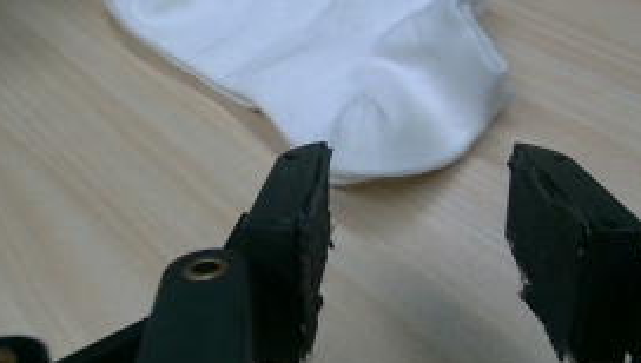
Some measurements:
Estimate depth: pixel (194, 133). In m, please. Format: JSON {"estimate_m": 0.180}
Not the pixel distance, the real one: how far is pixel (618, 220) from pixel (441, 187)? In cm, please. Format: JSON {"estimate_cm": 8.3}
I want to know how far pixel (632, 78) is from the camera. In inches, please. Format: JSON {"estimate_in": 6.1}
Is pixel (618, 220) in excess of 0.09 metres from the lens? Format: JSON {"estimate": false}
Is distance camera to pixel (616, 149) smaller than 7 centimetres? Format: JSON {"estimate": false}
